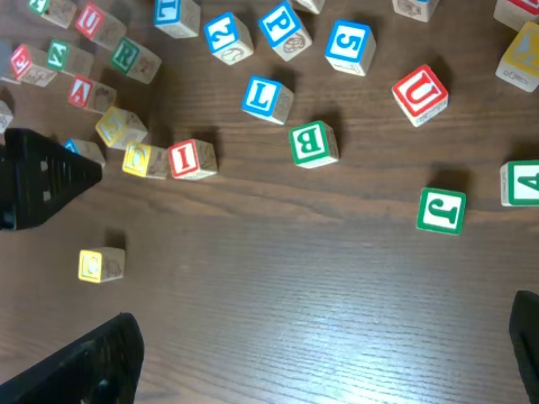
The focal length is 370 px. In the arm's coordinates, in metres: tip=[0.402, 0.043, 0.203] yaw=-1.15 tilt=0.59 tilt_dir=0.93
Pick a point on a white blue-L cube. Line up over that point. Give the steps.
White blue-L cube: at (285, 33)
Where the gripper would land: (396, 262)
Offset right in the image ≈ -0.082 m
Offset up in the image ≈ 0.188 m
Image right, in the arm's axes = (cos(yaw), sin(yaw)) = (cos(-1.15), sin(-1.15)) = (0.408, -0.913)
Image up, in the arm's axes = (-sin(yaw), cos(yaw)) = (0.913, 0.408)
Move = offset right × image right + offset up × image up = -0.082 × (0.408, -0.913) + 0.188 × (0.913, 0.408) = (0.138, 0.152) m
Goal = tip + move = (0.402, 0.043) + (0.138, 0.152) = (0.540, 0.195) m
Distance to move = √(0.138² + 0.152²) = 0.205 m
Lined up before moving (within 0.02 m)? 0.205 ≥ 0.02, so no
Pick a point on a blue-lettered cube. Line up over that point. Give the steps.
Blue-lettered cube: at (267, 95)
Where the gripper would land: (396, 262)
Offset right in the image ≈ -0.099 m
Offset up in the image ≈ 0.138 m
Image right, in the arm's axes = (cos(yaw), sin(yaw)) = (cos(-1.15), sin(-1.15)) = (0.408, -0.913)
Image up, in the arm's axes = (-sin(yaw), cos(yaw)) = (0.913, 0.408)
Move = offset right × image right + offset up × image up = -0.099 × (0.408, -0.913) + 0.138 × (0.913, 0.408) = (0.086, 0.147) m
Goal = tip + move = (0.402, 0.043) + (0.086, 0.147) = (0.488, 0.190) m
Distance to move = √(0.086² + 0.147²) = 0.170 m
Lined up before moving (within 0.02 m)? 0.170 ≥ 0.02, so no
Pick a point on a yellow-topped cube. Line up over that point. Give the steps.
Yellow-topped cube: at (537, 48)
Where the gripper would land: (396, 262)
Offset right in the image ≈ 0.098 m
Offset up in the image ≈ 0.147 m
Image right, in the arm's axes = (cos(yaw), sin(yaw)) = (cos(-1.15), sin(-1.15)) = (0.408, -0.913)
Image up, in the arm's axes = (-sin(yaw), cos(yaw)) = (0.913, 0.408)
Move = offset right × image right + offset up × image up = 0.098 × (0.408, -0.913) + 0.147 × (0.913, 0.408) = (0.174, -0.029) m
Goal = tip + move = (0.402, 0.043) + (0.174, -0.029) = (0.576, 0.014) m
Distance to move = √(0.174² + (-0.029)²) = 0.176 m
Lined up before moving (within 0.02 m)? 0.176 ≥ 0.02, so no
